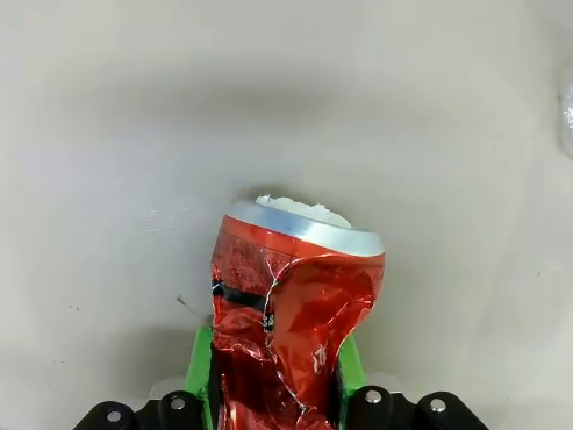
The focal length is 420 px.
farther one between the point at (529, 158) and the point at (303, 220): the point at (529, 158)
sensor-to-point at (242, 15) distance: 14.8 cm
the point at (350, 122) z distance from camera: 15.8 cm
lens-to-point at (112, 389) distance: 15.8 cm
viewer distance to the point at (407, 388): 17.5 cm
